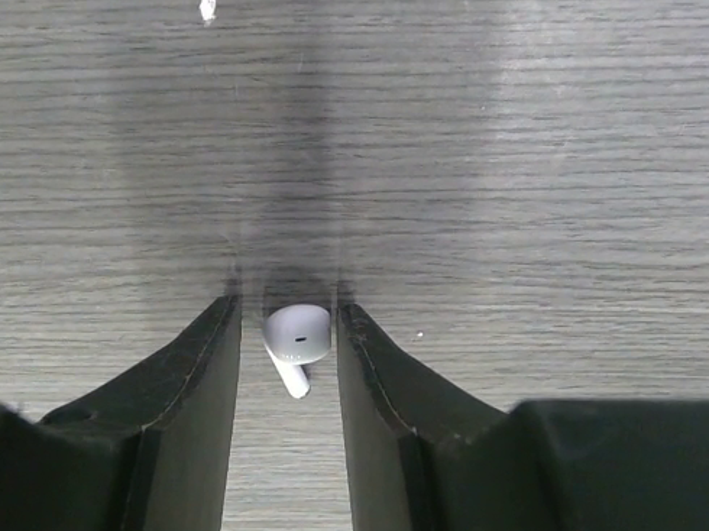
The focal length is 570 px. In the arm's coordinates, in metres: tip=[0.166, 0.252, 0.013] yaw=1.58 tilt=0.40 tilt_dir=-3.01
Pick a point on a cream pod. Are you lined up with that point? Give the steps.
Cream pod: pixel (297, 330)
Where the gripper would land: (286, 319)
Offset right in the picture ~ 0.003 m
Offset up in the picture ~ 0.001 m
Picture right, in the arm's axes = (cos(yaw), sin(yaw)) = (cos(1.58), sin(1.58)) = (-0.009, 1.000)
Picture up, in the arm's axes = (-sin(yaw), cos(yaw)) = (-1.000, -0.009)
Move = offset right * picture right + offset up * picture up = 0.003 * (-0.009, 1.000) + 0.001 * (-1.000, -0.009) = (-0.001, 0.003) m
Goal = tip + move = (0.166, 0.252) + (-0.001, 0.003) = (0.165, 0.255) m
Length of the move = sqrt((-0.001)**2 + 0.003**2) = 0.003 m
Lined up (within 0.02 m)? 0.003 < 0.02, so yes
